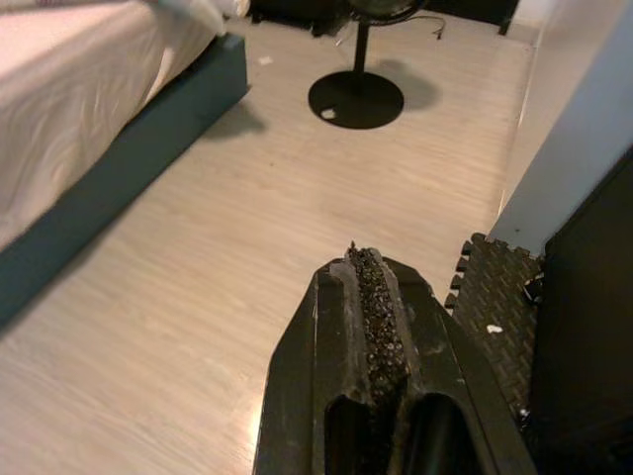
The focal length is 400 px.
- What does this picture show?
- A black gripper points down over a pale wood-look floor in a room with a bed on the left, a black fan on a round base at the back, and a dark textured mat on the right.
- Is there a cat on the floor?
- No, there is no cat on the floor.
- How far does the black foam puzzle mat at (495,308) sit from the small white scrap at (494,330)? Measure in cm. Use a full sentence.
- The distance separating the small white scrap at (494,330) and the black foam puzzle mat at (495,308) is roughly 5.0 cm.
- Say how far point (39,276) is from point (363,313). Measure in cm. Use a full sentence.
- Going straight from point (39,276) to point (363,313) covers 103.1 cm.
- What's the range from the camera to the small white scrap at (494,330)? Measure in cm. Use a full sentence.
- The small white scrap at (494,330) appears at a camera distance of 82.2 cm.
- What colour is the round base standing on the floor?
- Black
